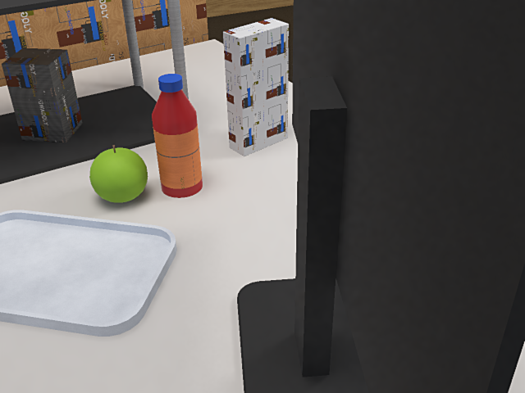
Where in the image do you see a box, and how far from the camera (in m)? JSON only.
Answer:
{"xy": [43, 94], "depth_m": 0.898}

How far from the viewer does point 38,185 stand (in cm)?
85.2

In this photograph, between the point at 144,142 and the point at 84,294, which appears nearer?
the point at 84,294

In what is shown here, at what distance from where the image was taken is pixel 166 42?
135.7 cm

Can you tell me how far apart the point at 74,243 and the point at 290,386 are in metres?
0.34

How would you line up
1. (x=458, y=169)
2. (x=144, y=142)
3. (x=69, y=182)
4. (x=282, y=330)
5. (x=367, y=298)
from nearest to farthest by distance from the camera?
1. (x=458, y=169)
2. (x=367, y=298)
3. (x=282, y=330)
4. (x=69, y=182)
5. (x=144, y=142)

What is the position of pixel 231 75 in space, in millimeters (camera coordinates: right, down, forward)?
(-44, -173, 854)

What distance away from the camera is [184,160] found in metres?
0.79

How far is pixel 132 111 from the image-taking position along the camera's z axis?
1031 millimetres

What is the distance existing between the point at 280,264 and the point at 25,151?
469 mm

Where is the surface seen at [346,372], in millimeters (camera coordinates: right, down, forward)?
(78, 164, 553)

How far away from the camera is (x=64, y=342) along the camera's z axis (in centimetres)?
60.3

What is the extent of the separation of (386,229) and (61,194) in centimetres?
61.2

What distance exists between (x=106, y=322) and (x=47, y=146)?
0.41 m

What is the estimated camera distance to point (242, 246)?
0.73 m

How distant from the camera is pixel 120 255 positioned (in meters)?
0.71

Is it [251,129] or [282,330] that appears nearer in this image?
[282,330]

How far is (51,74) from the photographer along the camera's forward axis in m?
0.88
